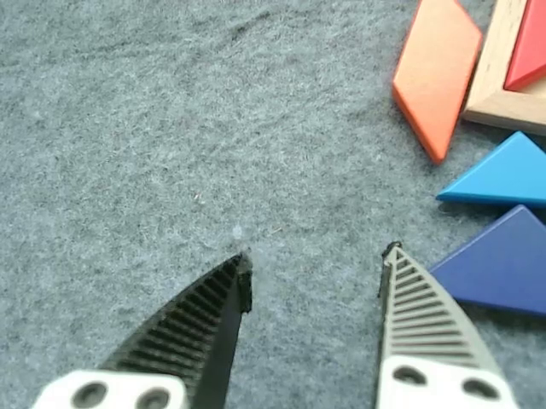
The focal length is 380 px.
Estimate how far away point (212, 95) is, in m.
0.174
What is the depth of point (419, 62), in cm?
14.1
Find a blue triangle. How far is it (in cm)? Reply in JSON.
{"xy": [497, 272], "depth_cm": 12.2}
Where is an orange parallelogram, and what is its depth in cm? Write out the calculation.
Location: (437, 61)
Endpoints: (398, 67), (466, 88)
Size in pixels = sqrt((466 - 398)**2 + (88 - 67)**2) = 71 px
Actual size ~ 2.5 cm
Depth = focal length * actual size / size in pixels = 380 * 2.5 / 71 = 13.4 cm
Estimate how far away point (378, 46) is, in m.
0.157
